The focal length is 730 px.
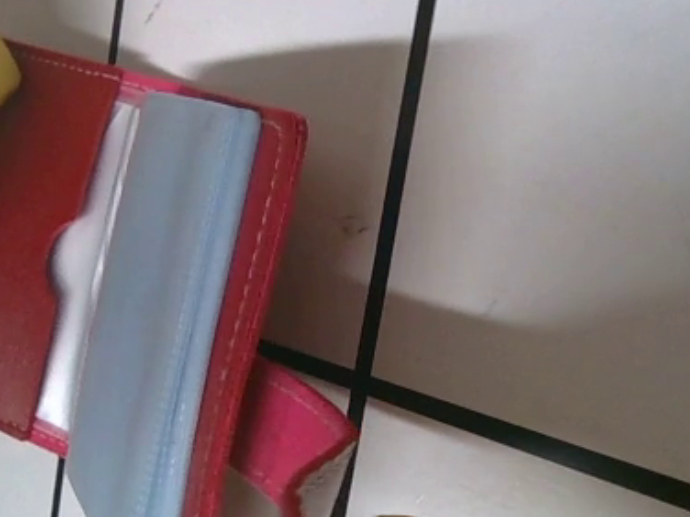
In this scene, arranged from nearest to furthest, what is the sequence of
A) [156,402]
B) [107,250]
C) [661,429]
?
[661,429] < [156,402] < [107,250]

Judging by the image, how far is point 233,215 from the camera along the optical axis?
5.04 inches

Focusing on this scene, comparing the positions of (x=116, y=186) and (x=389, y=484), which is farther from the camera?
(x=116, y=186)

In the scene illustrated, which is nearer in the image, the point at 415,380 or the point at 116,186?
the point at 415,380

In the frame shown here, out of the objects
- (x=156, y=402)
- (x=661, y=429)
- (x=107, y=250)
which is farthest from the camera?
(x=107, y=250)

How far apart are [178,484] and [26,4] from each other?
0.175 meters

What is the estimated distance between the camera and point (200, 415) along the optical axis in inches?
4.97

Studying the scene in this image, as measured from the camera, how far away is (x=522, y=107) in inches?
4.94

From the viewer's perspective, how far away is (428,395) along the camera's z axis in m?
0.133

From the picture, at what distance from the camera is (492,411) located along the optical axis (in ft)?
0.411

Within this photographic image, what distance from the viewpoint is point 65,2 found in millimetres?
215

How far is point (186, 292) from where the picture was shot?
131 millimetres

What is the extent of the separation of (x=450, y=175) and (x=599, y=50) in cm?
3.1

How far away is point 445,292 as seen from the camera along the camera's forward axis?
132 mm

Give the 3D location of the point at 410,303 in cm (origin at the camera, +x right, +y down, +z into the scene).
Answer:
(1.2, 0.9, 13.7)

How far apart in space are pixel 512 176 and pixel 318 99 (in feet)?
0.156

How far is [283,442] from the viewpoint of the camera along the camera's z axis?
127 mm

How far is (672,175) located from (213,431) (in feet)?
0.277

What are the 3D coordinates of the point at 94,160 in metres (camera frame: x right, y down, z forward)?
(-0.059, -0.023, 0.169)

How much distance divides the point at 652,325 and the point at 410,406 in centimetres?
4.5

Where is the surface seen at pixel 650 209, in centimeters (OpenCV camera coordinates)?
(4.6, -0.7, 11.2)

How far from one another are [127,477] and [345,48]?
0.313ft
